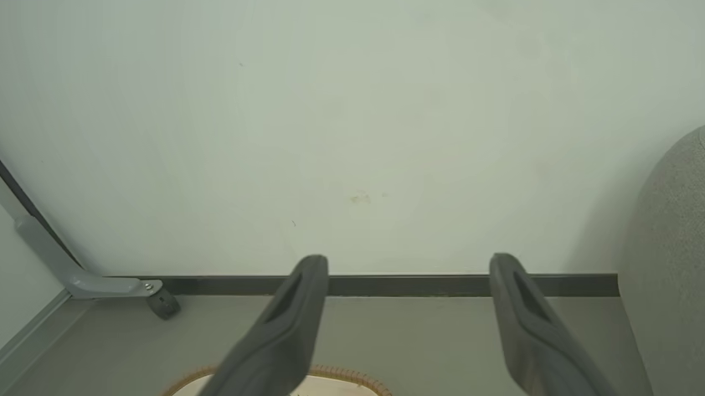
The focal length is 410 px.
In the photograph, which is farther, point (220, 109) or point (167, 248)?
point (167, 248)

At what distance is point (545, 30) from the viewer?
0.45 m

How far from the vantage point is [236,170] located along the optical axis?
68.8cm

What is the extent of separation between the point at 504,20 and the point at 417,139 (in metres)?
0.18

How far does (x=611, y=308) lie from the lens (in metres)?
0.57

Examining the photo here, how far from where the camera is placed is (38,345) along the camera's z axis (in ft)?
2.76

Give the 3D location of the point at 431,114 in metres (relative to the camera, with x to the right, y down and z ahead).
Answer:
(0.105, -0.110, 0.542)

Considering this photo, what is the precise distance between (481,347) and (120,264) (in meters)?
0.75

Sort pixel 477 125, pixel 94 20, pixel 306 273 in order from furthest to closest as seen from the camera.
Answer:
pixel 94 20
pixel 477 125
pixel 306 273

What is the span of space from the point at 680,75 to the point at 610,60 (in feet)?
0.26

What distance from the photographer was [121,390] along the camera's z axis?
716 millimetres

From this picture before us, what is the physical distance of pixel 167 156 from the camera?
2.349 feet

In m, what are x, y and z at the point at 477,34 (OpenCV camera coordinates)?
(0.145, -0.188, 0.476)

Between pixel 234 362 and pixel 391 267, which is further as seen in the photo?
pixel 391 267

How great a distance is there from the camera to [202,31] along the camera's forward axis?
1.920 ft

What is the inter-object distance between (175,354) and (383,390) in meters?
0.49

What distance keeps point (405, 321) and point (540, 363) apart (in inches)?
24.77

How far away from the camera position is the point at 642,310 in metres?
0.39

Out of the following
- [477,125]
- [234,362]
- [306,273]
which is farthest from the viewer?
[477,125]

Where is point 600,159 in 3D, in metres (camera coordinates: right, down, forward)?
(0.324, -0.054, 0.495)

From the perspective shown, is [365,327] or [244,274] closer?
[365,327]

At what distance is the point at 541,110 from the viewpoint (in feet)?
1.61

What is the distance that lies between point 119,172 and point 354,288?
17.40 inches
